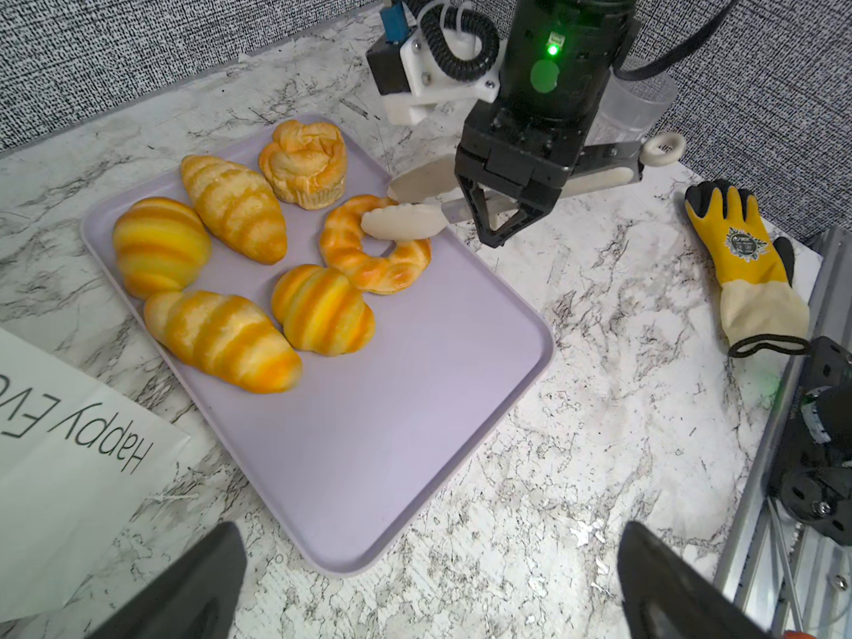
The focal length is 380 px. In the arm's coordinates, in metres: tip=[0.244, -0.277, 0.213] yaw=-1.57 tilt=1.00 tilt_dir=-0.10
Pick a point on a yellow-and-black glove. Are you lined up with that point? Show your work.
Yellow-and-black glove: pixel (764, 311)
Where the gripper would land if lowered vertically: (380, 556)
Error right in the picture ≈ 0.371 m
Error up in the picture ≈ 0.196 m
Picture right, in the arm's axes = (cos(yaw), sin(yaw)) = (cos(-1.57), sin(-1.57)) = (0.001, -1.000)
Picture up, in the arm's axes = (-sin(yaw), cos(yaw)) = (1.000, 0.001)
Move = error right × picture right + error up × picture up = 0.371 × (0.001, -1.000) + 0.196 × (1.000, 0.001) = (0.196, -0.371) m
Goal = tip + move = (0.244, -0.277) + (0.196, -0.371) = (0.440, -0.648) m
Length of the move = √(0.196² + (-0.371)²) = 0.420 m
Lined up (within 0.02 m)? 0.420 ≥ 0.02, so no
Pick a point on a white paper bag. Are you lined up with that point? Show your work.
White paper bag: pixel (15, 462)
Where the gripper would land if lowered vertically: (380, 556)
Error right in the picture ≈ -0.165 m
Error up in the picture ≈ 0.034 m
Picture right, in the arm's axes = (cos(yaw), sin(yaw)) = (cos(-1.57), sin(-1.57)) = (0.001, -1.000)
Picture up, in the arm's axes = (-sin(yaw), cos(yaw)) = (1.000, 0.001)
Move = error right × picture right + error up × picture up = -0.165 × (0.001, -1.000) + 0.034 × (1.000, 0.001) = (0.034, 0.165) m
Goal = tip + move = (0.244, -0.277) + (0.034, 0.165) = (0.278, -0.112) m
Length of the move = √(0.034² + 0.165²) = 0.168 m
Lined up (within 0.02 m)? 0.168 ≥ 0.02, so no
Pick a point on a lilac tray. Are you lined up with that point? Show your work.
Lilac tray: pixel (347, 448)
Where the gripper would land if lowered vertically: (380, 556)
Error right in the picture ≈ -0.027 m
Error up in the picture ≈ 0.069 m
Picture right, in the arm's axes = (cos(yaw), sin(yaw)) = (cos(-1.57), sin(-1.57)) = (0.001, -1.000)
Picture up, in the arm's axes = (-sin(yaw), cos(yaw)) = (1.000, 0.001)
Move = error right × picture right + error up × picture up = -0.027 × (0.001, -1.000) + 0.069 × (1.000, 0.001) = (0.069, 0.027) m
Goal = tip + move = (0.244, -0.277) + (0.069, 0.027) = (0.313, -0.250) m
Length of the move = √(0.069² + 0.027²) = 0.074 m
Lined up (within 0.02 m)? 0.074 ≥ 0.02, so no
